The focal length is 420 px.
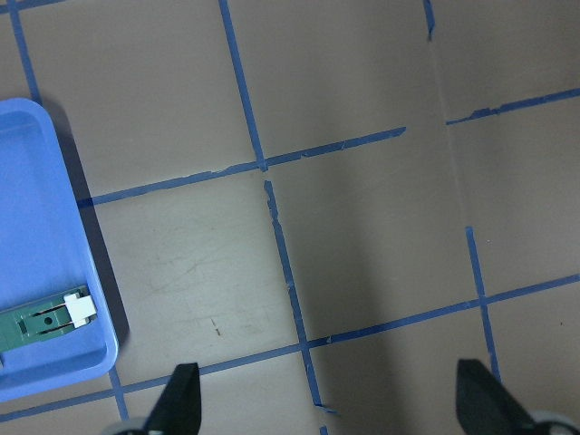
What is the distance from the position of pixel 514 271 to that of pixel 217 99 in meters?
0.439

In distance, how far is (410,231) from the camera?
538 mm

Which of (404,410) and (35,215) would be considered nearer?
(35,215)

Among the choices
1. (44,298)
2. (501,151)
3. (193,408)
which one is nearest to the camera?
(193,408)

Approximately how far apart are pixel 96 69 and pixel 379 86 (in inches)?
13.35

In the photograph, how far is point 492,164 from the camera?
0.538 metres

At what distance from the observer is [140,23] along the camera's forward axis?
1.619ft

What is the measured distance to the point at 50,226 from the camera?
504 mm

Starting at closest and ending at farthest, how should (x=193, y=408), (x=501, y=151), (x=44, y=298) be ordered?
(x=193, y=408) < (x=44, y=298) < (x=501, y=151)

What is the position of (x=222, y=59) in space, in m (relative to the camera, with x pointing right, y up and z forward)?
(-0.084, 0.192, 0.504)

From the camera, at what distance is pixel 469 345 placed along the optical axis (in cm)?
55.7

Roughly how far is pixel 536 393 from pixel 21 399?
2.203 ft

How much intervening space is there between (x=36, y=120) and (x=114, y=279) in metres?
0.203

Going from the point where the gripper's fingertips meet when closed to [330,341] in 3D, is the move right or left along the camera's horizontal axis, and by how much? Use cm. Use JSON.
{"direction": "right", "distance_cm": 3.6}

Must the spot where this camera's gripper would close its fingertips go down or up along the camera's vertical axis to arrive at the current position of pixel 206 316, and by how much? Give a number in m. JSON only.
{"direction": "down", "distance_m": 0.065}

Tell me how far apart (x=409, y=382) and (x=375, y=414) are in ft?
0.200

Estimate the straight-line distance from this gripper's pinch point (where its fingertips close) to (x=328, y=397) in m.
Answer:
0.428

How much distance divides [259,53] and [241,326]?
1.110ft

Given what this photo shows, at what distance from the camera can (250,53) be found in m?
0.505

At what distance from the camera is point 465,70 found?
52.5cm

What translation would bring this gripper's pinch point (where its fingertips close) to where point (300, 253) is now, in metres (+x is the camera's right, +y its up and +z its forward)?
(-0.002, 0.014, 0.370)

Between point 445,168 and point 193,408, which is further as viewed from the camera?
point 445,168

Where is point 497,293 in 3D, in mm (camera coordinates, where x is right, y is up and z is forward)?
(269, -97, 553)

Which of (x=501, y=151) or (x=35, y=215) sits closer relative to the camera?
(x=35, y=215)

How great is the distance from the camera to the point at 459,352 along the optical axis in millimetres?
556

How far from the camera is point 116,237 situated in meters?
0.512

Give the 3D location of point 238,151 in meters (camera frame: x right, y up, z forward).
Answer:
(-0.066, 0.082, 0.514)
